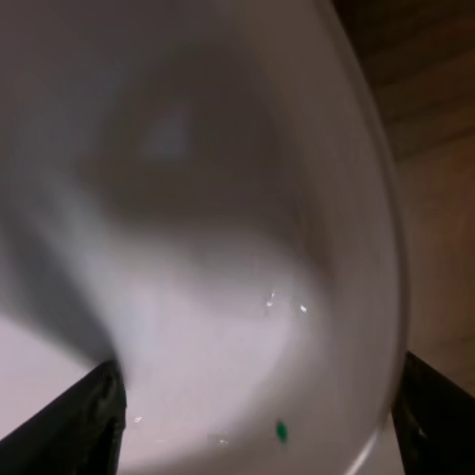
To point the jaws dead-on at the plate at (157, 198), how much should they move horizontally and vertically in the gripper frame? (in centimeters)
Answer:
left 2.0 centimeters; up 3.9 centimeters
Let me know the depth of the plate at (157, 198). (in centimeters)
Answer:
9.7 centimeters
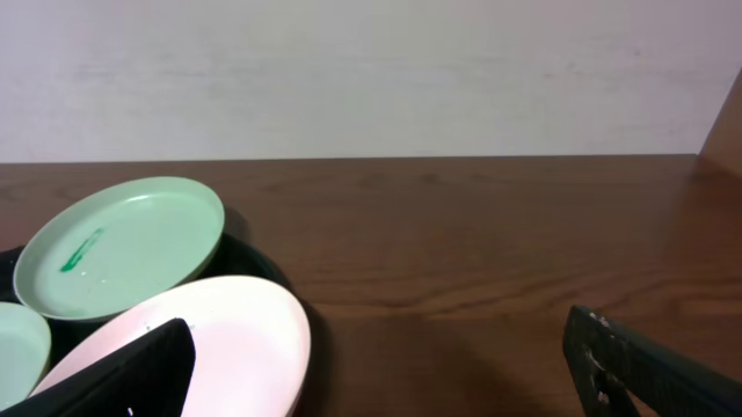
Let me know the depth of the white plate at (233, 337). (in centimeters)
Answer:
29.6 centimeters
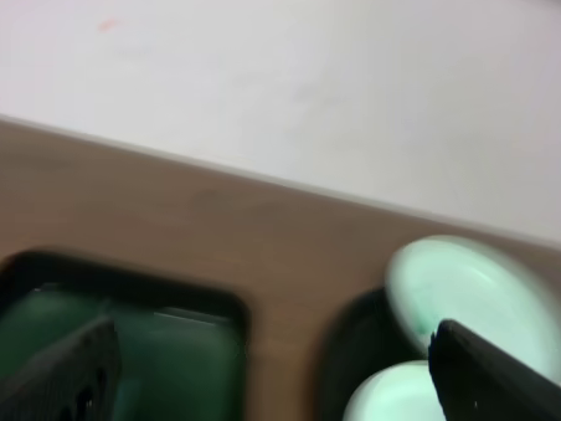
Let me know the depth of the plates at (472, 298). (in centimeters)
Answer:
43.3 centimeters
